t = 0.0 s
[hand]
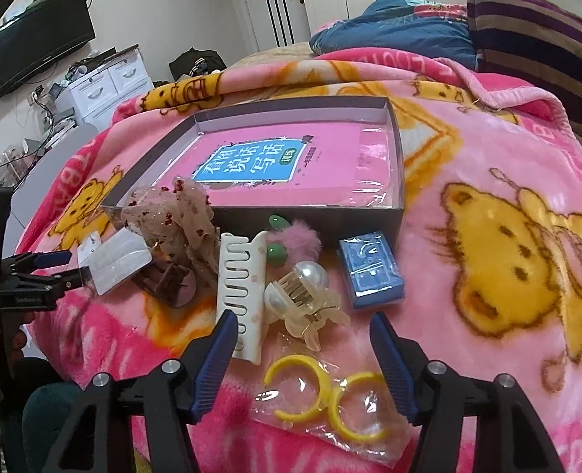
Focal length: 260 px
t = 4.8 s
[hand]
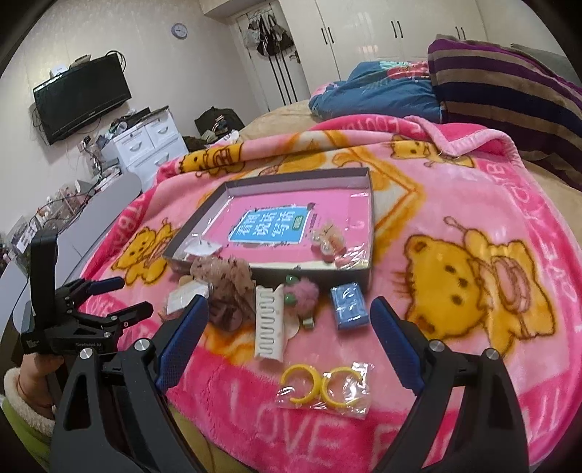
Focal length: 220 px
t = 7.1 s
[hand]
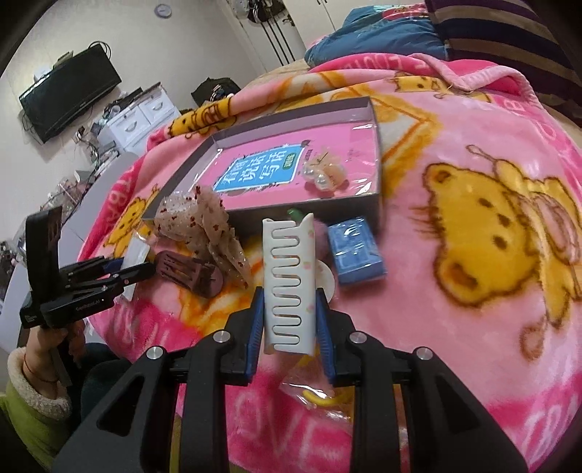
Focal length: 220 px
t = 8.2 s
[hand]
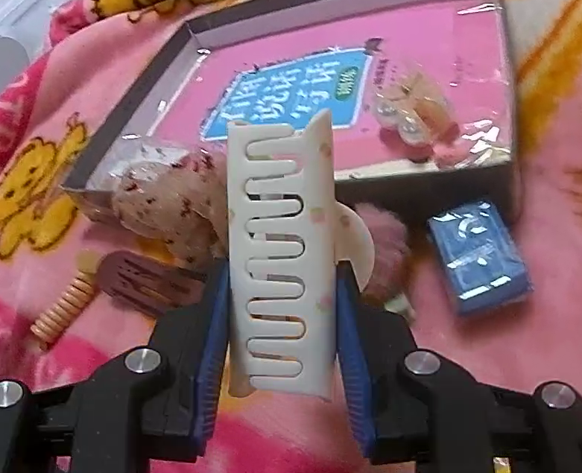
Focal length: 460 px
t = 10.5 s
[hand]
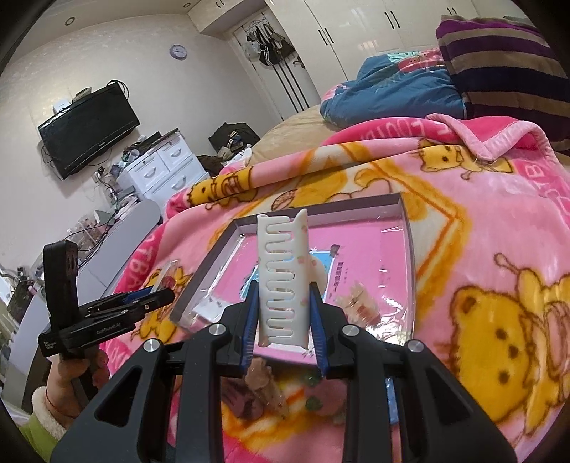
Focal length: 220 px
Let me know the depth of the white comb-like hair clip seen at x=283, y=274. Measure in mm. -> 109
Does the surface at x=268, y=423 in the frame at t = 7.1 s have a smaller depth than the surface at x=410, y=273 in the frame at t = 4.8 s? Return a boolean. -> true
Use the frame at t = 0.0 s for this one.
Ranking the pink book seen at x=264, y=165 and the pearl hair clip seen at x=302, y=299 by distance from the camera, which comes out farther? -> pink book
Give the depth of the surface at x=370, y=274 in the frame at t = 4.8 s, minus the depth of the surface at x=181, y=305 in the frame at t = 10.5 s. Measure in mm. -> -84
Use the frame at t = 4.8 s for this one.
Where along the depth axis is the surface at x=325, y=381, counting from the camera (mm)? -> 154
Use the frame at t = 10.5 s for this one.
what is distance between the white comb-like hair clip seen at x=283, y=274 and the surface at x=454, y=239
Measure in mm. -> 233
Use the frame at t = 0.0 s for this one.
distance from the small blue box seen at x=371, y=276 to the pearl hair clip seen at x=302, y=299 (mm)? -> 40
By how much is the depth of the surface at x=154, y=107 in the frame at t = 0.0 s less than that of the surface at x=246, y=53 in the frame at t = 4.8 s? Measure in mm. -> 1938
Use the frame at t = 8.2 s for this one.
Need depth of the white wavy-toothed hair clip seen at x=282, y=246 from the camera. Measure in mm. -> 110
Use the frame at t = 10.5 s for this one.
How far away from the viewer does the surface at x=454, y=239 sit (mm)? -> 209
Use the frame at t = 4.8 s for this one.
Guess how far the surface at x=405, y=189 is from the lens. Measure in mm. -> 341
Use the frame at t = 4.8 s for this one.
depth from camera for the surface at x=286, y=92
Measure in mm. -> 2778
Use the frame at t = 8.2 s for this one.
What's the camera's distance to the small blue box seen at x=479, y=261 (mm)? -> 164
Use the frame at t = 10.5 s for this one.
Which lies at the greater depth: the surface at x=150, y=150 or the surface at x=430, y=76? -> surface at x=150, y=150
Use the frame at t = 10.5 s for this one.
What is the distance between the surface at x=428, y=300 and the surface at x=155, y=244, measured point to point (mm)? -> 565
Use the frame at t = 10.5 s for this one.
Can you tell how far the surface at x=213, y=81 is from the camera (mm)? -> 2094
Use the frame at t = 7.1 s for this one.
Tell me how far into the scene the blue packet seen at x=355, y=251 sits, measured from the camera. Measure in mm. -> 135
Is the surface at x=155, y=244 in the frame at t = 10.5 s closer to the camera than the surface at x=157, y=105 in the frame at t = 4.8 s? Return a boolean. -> true
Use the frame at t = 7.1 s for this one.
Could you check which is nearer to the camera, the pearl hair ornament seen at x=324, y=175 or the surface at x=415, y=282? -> surface at x=415, y=282
